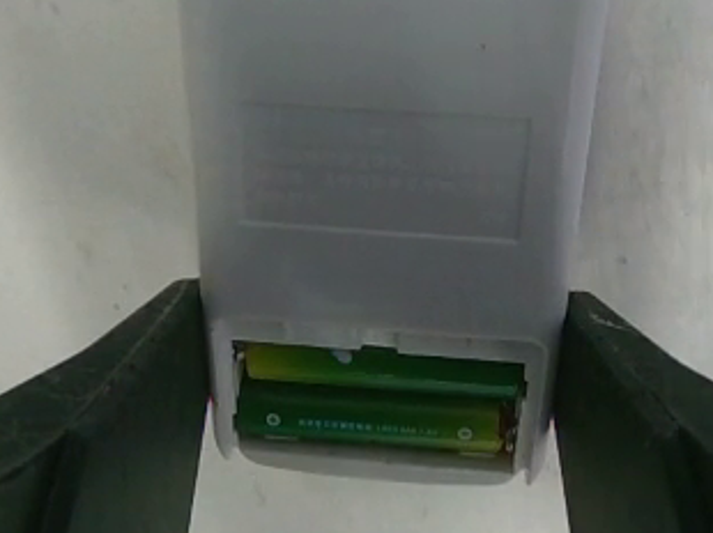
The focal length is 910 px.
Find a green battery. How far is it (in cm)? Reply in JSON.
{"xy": [277, 407], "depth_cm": 13.5}
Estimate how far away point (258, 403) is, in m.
0.135
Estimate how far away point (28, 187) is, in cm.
15.8
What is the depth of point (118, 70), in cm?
14.5
